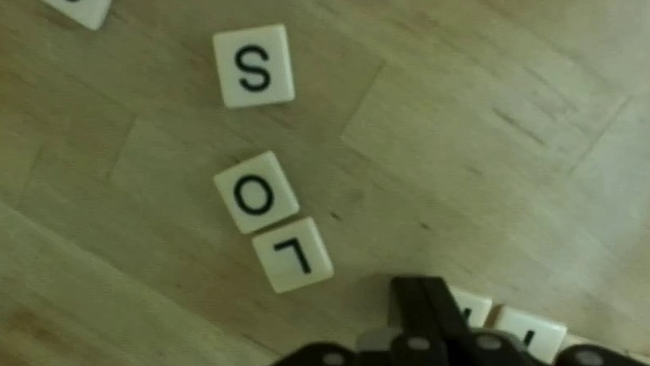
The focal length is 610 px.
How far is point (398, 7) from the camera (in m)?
0.148
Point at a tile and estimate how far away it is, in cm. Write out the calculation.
Position in the image: (254, 67)
Edge pixels: (248, 29), (259, 105)
Size in the image = sqrt((259 - 248)**2 + (105 - 29)**2) = 77 px
Physical size ~ 1.9 cm
Distance from the camera = focal length * physical size / size in the image = 610 * 1.9 / 77 = 15.1 cm
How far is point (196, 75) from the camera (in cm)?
16.1
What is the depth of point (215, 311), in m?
0.187
